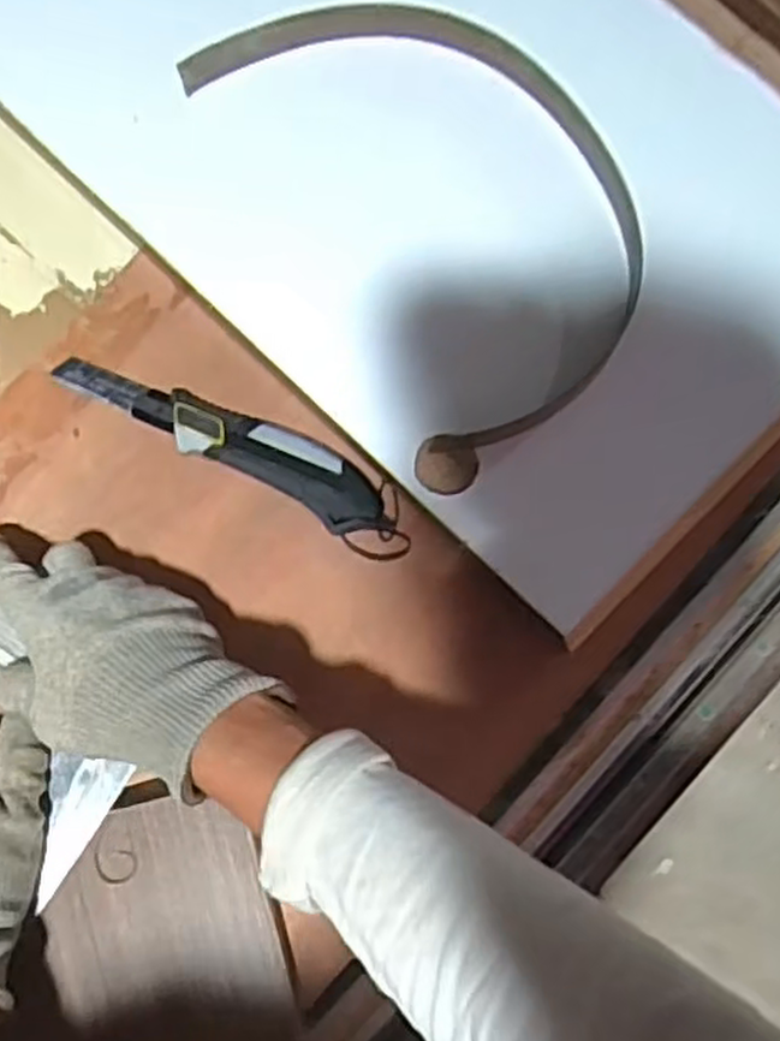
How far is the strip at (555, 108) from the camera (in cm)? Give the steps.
Edge pixels: (275, 17), (573, 400)
Real size across the line of sight ~ 27.0 cm
Size in the image = sqrt((573 - 275)**2 + (400 - 17)**2) = 485 px
Focal length ~ 900 px
Distance from the camera = focal length * real size / size in the image = 900 * 27.0 / 485 = 50.1 cm
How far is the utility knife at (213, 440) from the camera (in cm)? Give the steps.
Edge pixels: (70, 358), (408, 549)
Real size across the line of sight ~ 22.3 cm
Size in the image = sqrt((408 - 70)**2 + (549 - 358)**2) = 388 px
Distance from the camera = focal length * real size / size in the image = 900 * 22.3 / 388 = 51.7 cm
